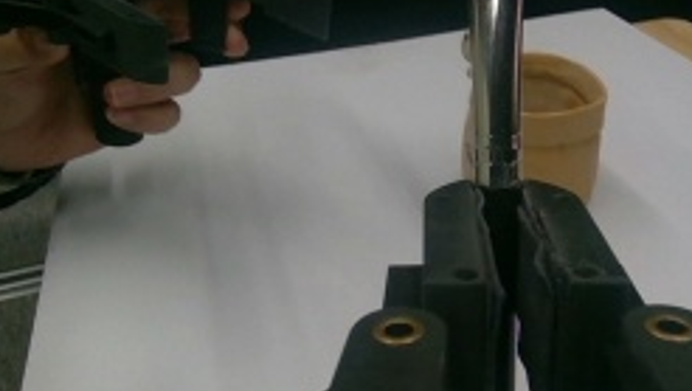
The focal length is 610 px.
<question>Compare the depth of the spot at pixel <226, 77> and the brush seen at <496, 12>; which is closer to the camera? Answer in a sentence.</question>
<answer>Between the spot at pixel <226, 77> and the brush seen at <496, 12>, the one that comes first in depth is the brush seen at <496, 12>.</answer>
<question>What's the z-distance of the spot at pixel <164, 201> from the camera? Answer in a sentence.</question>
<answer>Seen from the camera, the spot at pixel <164, 201> lies at a depth of 38.6 cm.</answer>
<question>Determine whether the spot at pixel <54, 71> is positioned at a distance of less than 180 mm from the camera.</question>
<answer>nope</answer>
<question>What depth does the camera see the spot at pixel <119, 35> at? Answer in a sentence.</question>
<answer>The spot at pixel <119, 35> lies at roughly 22.5 cm from the camera.</answer>
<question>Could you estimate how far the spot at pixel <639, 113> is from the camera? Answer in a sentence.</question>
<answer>The camera is separated from the spot at pixel <639, 113> by 42.7 cm.</answer>
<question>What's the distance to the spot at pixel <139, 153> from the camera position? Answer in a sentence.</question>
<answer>From where the picture was taken, the spot at pixel <139, 153> is about 43.5 cm away.</answer>
